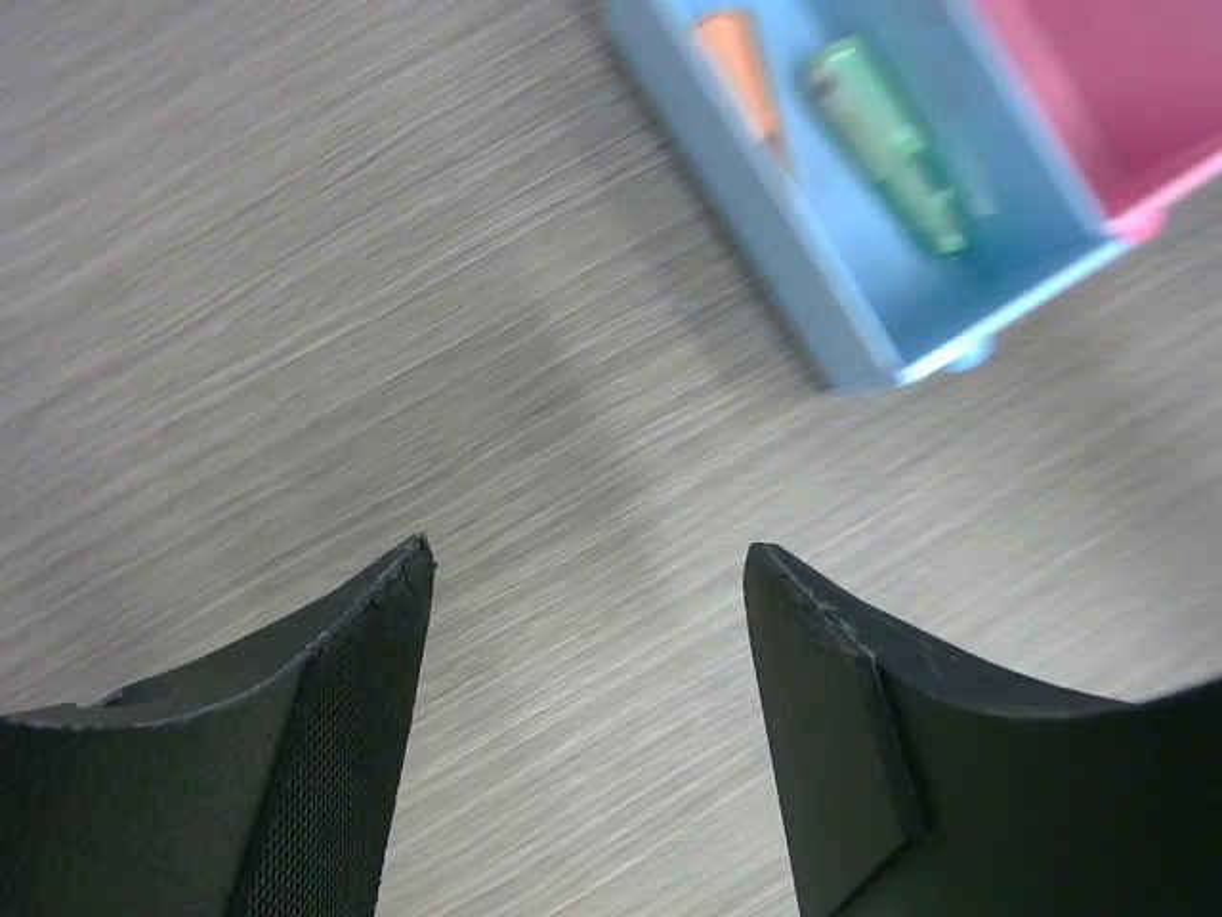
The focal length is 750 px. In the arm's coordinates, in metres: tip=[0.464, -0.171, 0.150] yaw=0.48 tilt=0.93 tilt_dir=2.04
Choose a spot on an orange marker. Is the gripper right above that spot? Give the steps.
Orange marker: pixel (722, 33)
Going straight down, the gripper lands at: (592, 530)
Error right in the image ≈ 0.046 m
Error up in the image ≈ 0.178 m
Image right, in the arm's axes = (cos(yaw), sin(yaw)) = (cos(0.48), sin(0.48)) = (0.887, 0.462)
Image up, in the arm's axes = (-sin(yaw), cos(yaw)) = (-0.462, 0.887)
Move = error right × image right + error up × image up = 0.046 × (0.887, 0.462) + 0.178 × (-0.462, 0.887) = (-0.041, 0.179) m
Target = tip + move = (0.464, -0.171) + (-0.041, 0.179) = (0.423, 0.008) m
Length of the move = √((-0.041)² + 0.179²) = 0.184 m
Lined up (within 0.02 m)? 0.184 ≥ 0.02, so no
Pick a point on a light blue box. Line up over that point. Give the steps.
Light blue box: pixel (846, 291)
Going straight down, the gripper lands at: (592, 530)
Error right in the image ≈ 0.071 m
Error up in the image ≈ 0.070 m
Image right, in the arm's axes = (cos(yaw), sin(yaw)) = (cos(0.48), sin(0.48)) = (0.887, 0.462)
Image up, in the arm's axes = (-sin(yaw), cos(yaw)) = (-0.462, 0.887)
Move = error right × image right + error up × image up = 0.071 × (0.887, 0.462) + 0.070 × (-0.462, 0.887) = (0.031, 0.095) m
Target = tip + move = (0.464, -0.171) + (0.031, 0.095) = (0.495, -0.076) m
Length of the move = √(0.031² + 0.095²) = 0.100 m
Lined up to begin with (within 0.02 m)? 0.100 ≥ 0.02, so no
